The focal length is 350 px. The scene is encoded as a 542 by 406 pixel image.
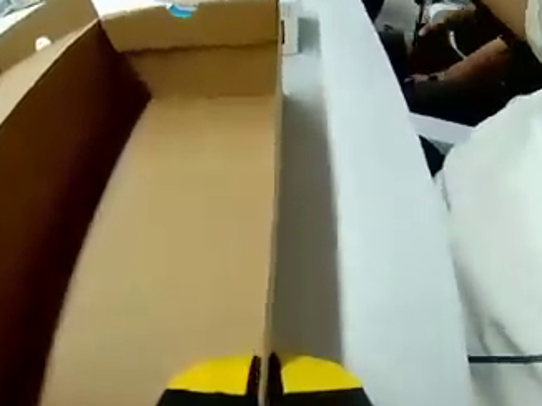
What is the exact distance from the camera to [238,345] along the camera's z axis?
16.7cm

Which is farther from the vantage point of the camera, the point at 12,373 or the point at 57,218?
the point at 57,218

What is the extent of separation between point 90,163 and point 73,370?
0.154m

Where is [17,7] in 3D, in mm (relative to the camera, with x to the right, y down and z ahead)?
(-2604, -2036, 2490)

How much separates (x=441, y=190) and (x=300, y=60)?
0.637 ft

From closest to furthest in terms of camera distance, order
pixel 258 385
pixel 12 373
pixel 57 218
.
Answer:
pixel 258 385 < pixel 12 373 < pixel 57 218

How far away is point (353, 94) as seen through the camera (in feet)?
0.999

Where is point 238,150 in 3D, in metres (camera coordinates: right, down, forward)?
(-0.024, -0.038, 0.254)

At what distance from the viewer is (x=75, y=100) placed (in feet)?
0.735

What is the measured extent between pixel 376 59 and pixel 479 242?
0.763 feet

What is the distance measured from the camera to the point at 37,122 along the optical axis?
186 millimetres

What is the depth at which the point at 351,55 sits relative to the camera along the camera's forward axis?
35.2cm

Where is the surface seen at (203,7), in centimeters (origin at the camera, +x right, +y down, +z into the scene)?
(-5.1, -15.2, 23.9)

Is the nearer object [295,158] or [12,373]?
[12,373]

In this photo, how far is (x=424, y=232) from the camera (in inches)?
8.25

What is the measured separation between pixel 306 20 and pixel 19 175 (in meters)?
0.389

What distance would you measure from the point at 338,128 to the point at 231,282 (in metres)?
0.152

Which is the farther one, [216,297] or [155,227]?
[155,227]

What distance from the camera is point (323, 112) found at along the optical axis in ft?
0.941

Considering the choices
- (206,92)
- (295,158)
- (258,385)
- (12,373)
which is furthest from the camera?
(206,92)

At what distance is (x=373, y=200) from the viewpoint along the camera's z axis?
22.7cm

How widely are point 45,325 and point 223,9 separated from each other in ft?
0.832

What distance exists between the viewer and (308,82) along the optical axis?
31.7 cm
